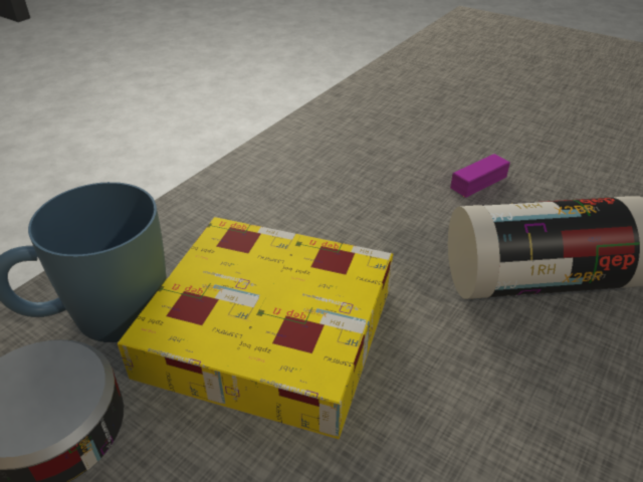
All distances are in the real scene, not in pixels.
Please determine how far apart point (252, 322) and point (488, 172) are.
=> about 280 mm
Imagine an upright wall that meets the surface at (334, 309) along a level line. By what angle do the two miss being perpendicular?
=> about 0°
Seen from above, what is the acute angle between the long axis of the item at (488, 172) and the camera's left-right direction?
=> about 37°
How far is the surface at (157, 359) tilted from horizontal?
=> about 89°
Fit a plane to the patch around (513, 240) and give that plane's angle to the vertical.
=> about 52°
